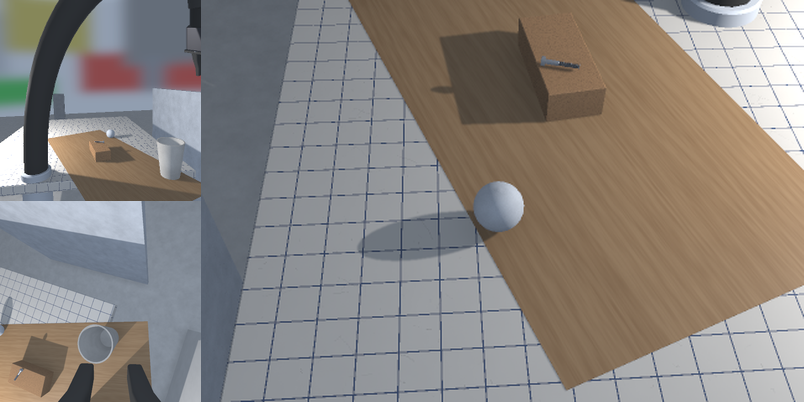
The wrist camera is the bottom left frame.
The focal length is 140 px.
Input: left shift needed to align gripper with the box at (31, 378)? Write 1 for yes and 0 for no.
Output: 1
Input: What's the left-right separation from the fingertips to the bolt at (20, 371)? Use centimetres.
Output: left 26.0 centimetres
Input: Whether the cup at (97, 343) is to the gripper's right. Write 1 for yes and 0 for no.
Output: 0
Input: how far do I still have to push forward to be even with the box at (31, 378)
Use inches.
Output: 10.2 inches
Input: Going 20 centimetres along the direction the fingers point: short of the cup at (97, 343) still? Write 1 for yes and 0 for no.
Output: 1
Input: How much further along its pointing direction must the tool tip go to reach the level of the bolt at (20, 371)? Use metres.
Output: 0.265 metres
